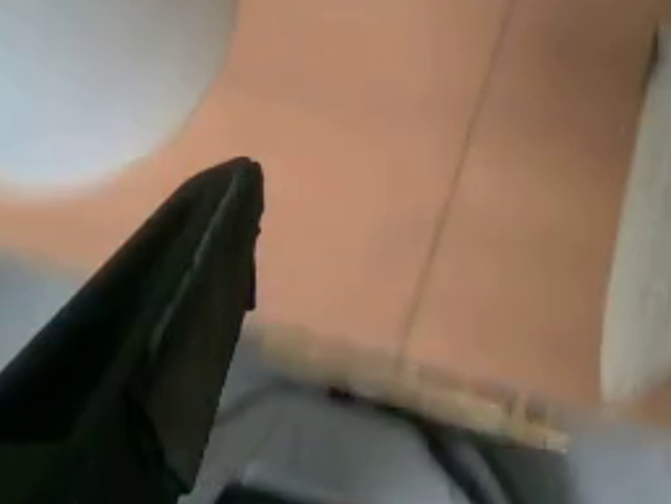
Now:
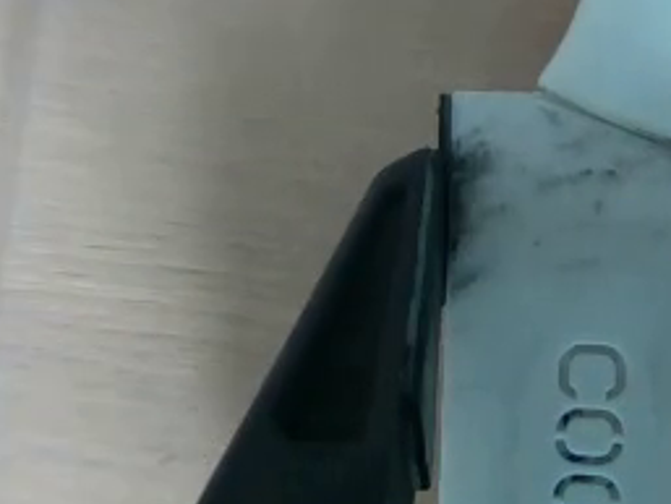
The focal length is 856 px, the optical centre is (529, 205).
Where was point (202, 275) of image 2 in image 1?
[545, 109]
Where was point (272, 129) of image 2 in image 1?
[582, 57]
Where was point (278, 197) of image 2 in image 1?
[580, 83]
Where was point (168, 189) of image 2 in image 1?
[536, 74]
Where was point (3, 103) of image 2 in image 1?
[477, 34]
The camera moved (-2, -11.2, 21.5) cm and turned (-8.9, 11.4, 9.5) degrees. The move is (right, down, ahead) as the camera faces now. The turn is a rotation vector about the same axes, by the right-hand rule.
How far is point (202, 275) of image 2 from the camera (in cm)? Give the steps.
Match in image 1: (545, 109)
Lens distortion: small
Corrected for the turn = (545, 109) rotated by (8.9, -11.4, -9.5) degrees = (343, -19)
Shift in y = -19 − 275 = -294 px
Pixels from centre = -19 − 205 = -224 px
Depth = (focal length × move down − pixels from centre × move ahead) / shift = (856 × (-11.2) − (-224) × 21.5) / (-294) = (-9587.2 − (-4816)) / (-294) = -4771.2 / (-294) = 16.2 cm
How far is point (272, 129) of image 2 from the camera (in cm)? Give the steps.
Match in image 1: (582, 57)
Lens distortion: small
Corrected for the turn = (582, 57) rotated by (8.9, -11.4, -9.5) degrees = (372, -80)
Shift in y = -80 − 129 = -209 px
Pixels from centre = -80 − 205 = -285 px
Depth = (focal length × move down − pixels from centre × move ahead) / shift = (856 × (-11.2) − (-285) × 21.5) / (-209) = (-9587.2 − (-6127.5)) / (-209) = -3459.7 / (-209) = 16.6 cm
